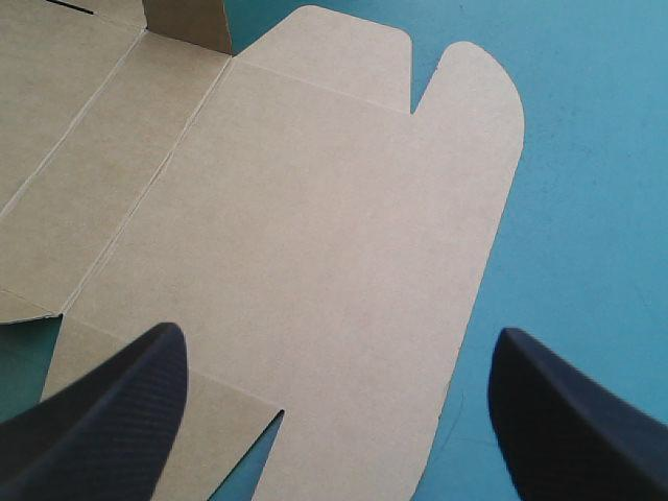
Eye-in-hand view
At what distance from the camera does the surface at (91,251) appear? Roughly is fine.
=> Roughly 0.40 meters
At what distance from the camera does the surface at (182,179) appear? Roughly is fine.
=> Roughly 0.44 meters
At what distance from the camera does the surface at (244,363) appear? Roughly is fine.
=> Roughly 0.37 meters
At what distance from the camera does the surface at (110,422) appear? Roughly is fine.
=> Roughly 0.08 meters
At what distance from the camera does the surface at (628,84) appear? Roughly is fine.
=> Roughly 0.48 meters
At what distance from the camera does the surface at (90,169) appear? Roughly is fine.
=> Roughly 0.44 meters
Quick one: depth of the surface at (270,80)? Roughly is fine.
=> Roughly 0.48 meters
